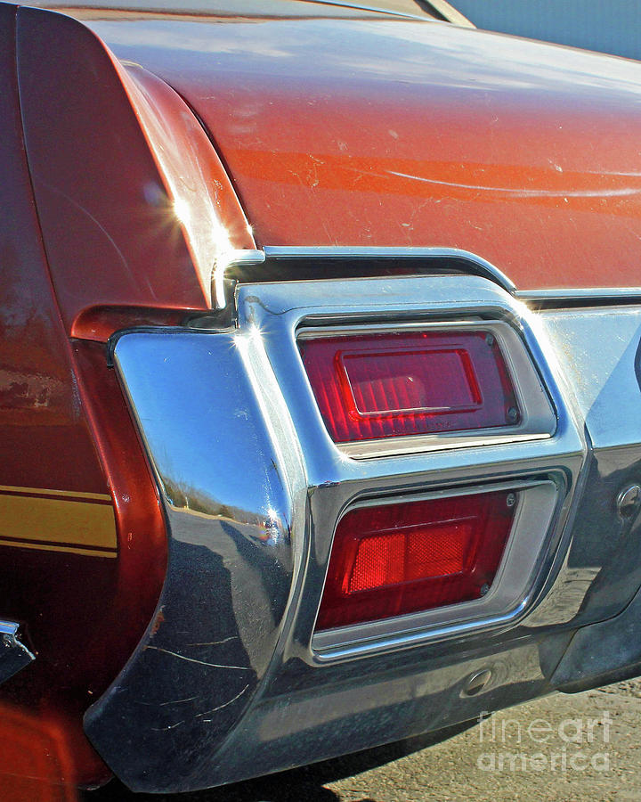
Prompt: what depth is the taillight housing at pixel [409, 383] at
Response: 112 centimeters

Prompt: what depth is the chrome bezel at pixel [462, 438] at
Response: 113 centimeters

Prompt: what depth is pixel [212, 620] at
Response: 106 centimeters

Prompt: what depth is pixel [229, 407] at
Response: 106 centimeters

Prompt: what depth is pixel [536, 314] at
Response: 120 centimeters

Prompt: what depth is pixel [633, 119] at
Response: 139 centimeters

